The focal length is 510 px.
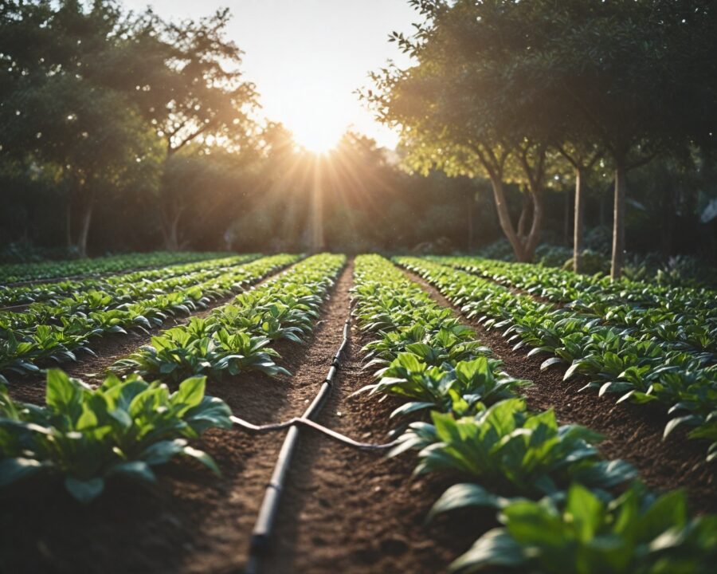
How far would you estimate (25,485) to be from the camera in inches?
96.5

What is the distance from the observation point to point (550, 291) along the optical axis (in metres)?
10.3

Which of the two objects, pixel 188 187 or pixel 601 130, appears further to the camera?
pixel 188 187

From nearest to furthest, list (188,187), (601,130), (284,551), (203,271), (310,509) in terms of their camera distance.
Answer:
(284,551)
(310,509)
(601,130)
(203,271)
(188,187)

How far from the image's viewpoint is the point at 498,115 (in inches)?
523

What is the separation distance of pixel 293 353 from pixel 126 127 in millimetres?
20240

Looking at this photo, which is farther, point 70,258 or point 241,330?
point 70,258

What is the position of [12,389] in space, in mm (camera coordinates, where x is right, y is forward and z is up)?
(-2921, 4328, -864)

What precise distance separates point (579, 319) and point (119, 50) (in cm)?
2868

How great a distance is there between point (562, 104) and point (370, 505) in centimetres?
1315

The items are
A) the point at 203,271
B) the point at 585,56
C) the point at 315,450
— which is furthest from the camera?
the point at 203,271

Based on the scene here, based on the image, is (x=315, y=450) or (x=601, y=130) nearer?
(x=315, y=450)

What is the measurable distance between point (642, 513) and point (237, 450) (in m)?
2.31

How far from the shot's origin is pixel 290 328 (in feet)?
21.6

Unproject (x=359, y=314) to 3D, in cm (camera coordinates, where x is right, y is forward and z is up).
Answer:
(2, 857, -46)

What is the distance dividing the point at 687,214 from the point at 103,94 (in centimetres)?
2788

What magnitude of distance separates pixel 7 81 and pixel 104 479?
24.8 metres

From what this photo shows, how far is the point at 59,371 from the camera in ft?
9.48

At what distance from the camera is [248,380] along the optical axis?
16.1 ft

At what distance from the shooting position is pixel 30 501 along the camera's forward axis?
7.73ft

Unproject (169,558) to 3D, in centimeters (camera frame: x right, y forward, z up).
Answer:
(-78, 212, -112)

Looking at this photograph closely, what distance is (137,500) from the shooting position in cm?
248

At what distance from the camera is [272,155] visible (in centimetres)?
4334
